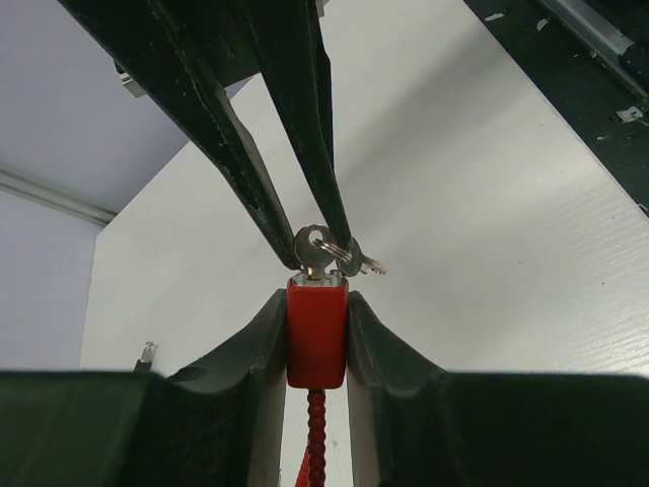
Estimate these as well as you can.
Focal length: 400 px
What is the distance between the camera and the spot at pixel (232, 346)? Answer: 4 inches.
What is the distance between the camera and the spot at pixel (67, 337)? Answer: 24 inches.
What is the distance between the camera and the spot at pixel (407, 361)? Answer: 3 inches.
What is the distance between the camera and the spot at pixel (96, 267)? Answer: 27 inches.
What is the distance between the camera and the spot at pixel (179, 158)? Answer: 25 inches.
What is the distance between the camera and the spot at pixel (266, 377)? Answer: 3 inches.
